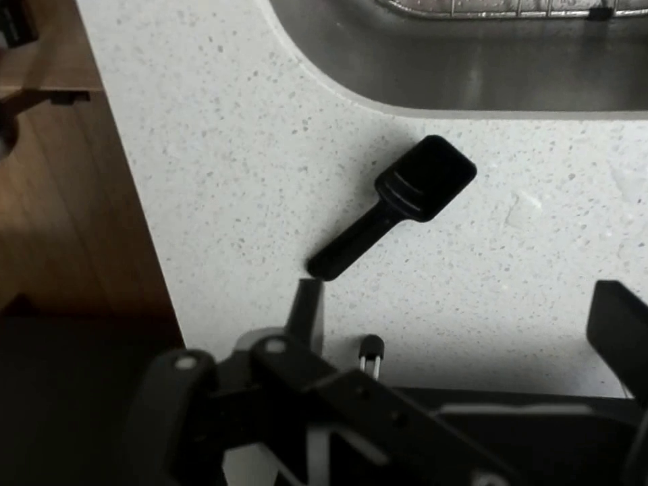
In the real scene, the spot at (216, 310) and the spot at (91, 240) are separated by 139.9cm, point to point.
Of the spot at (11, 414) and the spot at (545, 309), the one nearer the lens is the spot at (545, 309).
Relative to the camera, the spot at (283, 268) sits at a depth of 38.1cm.
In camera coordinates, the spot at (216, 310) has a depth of 41.6cm.
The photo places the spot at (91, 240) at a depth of 165.1cm.
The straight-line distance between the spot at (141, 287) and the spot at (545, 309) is 157.9cm.
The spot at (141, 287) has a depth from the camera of 173.4cm.
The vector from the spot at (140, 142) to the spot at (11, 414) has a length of 138.1cm.
